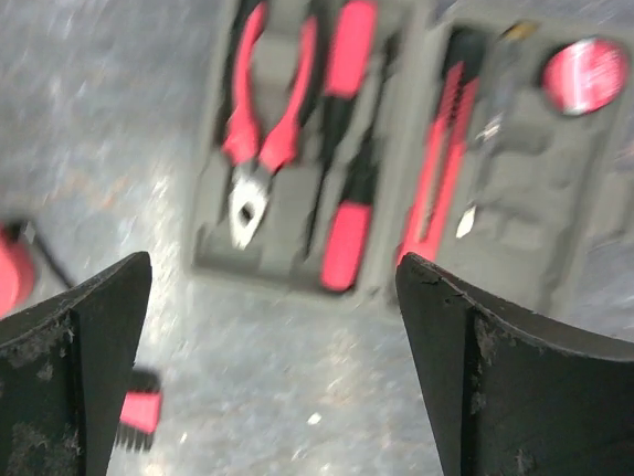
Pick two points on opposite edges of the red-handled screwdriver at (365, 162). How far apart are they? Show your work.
True size ≈ 16.2 cm
Edge pixels: (334, 289), (398, 35)
Size in the image = √((398 - 334)² + (289 - 35)²) = 262 px
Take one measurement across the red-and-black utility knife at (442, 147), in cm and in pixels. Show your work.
True size ≈ 2.5 cm
Edge pixels: (426, 144), (464, 153)
Size in the image = √((464 - 426)² + (153 - 144)²) = 39 px
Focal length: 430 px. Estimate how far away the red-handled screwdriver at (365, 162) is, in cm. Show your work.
Depth = focal length × true size / size in the image = 430 × 16.2 / 262 = 26.6 cm
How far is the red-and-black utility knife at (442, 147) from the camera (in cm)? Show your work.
Depth = focal length × true size / size in the image = 430 × 2.5 / 39 = 27.6 cm
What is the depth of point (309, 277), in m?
0.291
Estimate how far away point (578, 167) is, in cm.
27.7
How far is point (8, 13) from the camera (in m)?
0.282
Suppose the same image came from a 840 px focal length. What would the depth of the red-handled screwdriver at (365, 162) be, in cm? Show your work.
Depth = focal length × true size / size in the image = 840 × 16.2 / 262 = 51.9 cm
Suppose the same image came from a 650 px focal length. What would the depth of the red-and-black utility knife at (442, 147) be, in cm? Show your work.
Depth = focal length × true size / size in the image = 650 × 2.5 / 39 = 41.7 cm
